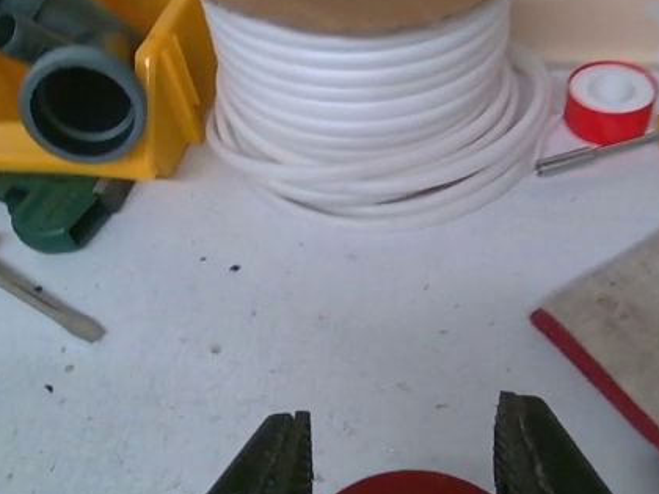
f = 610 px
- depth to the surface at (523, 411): 8.2 centimeters
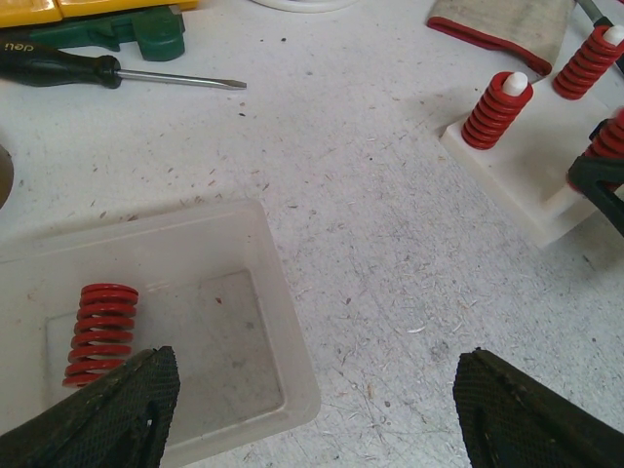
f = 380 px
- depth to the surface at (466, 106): 34.3 centimeters
